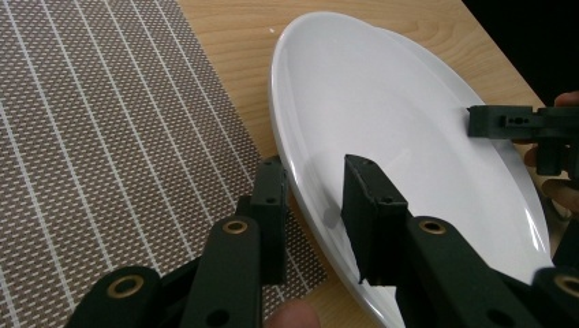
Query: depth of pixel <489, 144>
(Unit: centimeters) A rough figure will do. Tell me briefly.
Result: About 22 cm from the camera.
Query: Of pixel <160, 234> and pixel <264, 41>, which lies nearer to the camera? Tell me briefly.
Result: It's pixel <160, 234>.
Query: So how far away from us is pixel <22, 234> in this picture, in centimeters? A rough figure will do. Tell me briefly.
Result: Approximately 9 cm.
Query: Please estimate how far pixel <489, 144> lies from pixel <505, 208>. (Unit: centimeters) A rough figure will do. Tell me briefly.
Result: About 5 cm, straight-line.
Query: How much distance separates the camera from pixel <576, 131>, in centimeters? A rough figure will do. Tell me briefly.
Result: Approximately 20 cm.
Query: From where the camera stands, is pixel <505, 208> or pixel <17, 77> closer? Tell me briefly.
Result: The nearer one is pixel <17, 77>.
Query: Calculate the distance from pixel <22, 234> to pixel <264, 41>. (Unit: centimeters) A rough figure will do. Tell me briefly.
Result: About 16 cm, straight-line.
